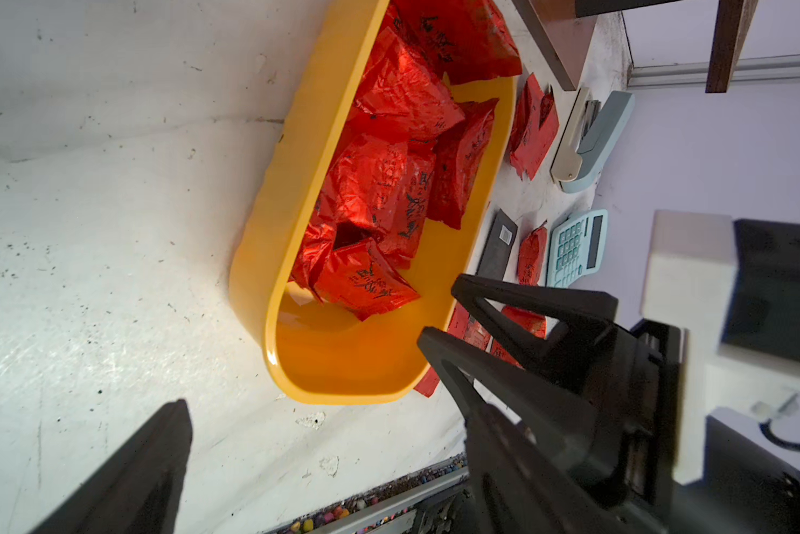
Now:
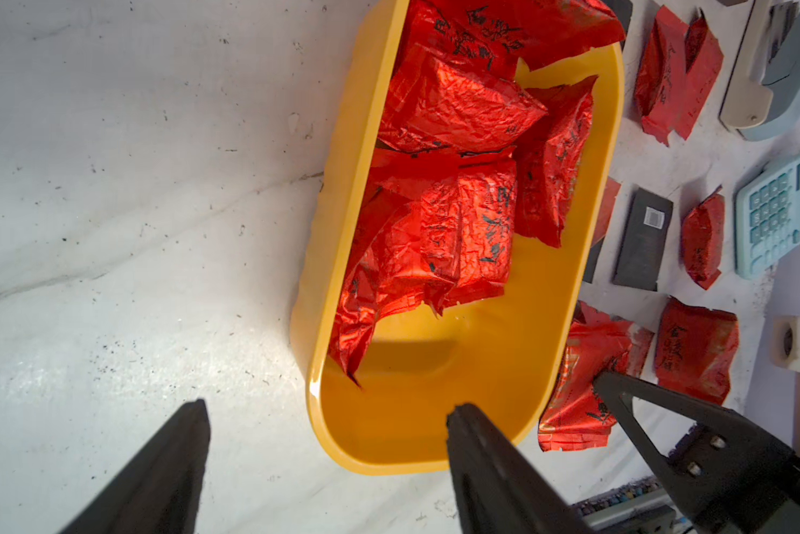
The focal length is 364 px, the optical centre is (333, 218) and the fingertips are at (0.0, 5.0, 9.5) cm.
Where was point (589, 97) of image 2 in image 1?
[491, 114]
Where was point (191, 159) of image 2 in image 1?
[153, 64]
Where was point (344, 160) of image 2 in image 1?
[314, 111]
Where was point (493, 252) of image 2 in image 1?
[409, 228]
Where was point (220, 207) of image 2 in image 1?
[173, 123]
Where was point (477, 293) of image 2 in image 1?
[392, 262]
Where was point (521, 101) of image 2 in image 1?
[451, 102]
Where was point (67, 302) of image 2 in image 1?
out of view
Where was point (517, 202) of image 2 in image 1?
[432, 189]
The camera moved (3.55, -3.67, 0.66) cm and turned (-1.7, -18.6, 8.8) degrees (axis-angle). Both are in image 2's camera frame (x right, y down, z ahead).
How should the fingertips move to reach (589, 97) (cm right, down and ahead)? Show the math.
Same point in image 1: (491, 114)
Lens distortion: small
Without the rotation = (491, 114) rotated by (1.7, 18.6, -8.8) degrees = (638, 38)
Parallax in y = 38 − 97 = -59 px
Pixels from centre = 38 − 218 = -180 px
Depth = (focal length × move down − pixels from centre × move ahead) ÷ parallax = (364 × (-3.67) − (-180) × 0.66) ÷ (-59) = (-1335.88 − (-118.8)) ÷ (-59) = -1217.08 ÷ (-59) = 20.6 cm
Right of the camera ≈ 14.5 cm
Down from the camera ≈ -6.4 cm
From the fingertips = (right, down, depth) − fingertips = (14.5, -6.4, 20.6) − (0.0, 5.0, 9.5) = (14.5, -11.4, 11.1) cm
Between the fingers? no
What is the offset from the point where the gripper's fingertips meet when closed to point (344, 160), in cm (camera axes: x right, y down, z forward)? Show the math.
Same point in image 1: (314, 111)
Lens distortion: small
Without the rotation = (314, 111) rotated by (1.7, 18.6, -8.8) degrees = (417, 91)
Parallax in x = 417 − 344 = 73 px
Pixels from centre = 417 − 333 = 84 px
Depth = (focal length × move right − pixels from centre × move ahead) ÷ parallax = (364 × 3.55 − 84 × 0.66) ÷ 73 = (1292.2 − 55.44) ÷ 73 = 1236.76 ÷ 73 = 16.9 cm
Right of the camera ≈ 0.5 cm
Down from the camera ≈ -2.5 cm
From the fingertips = (right, down, depth) − fingertips = (0.5, -2.5, 16.9) − (0.0, 5.0, 9.5) = (0.5, -7.5, 7.4) cm
Between the fingers? no
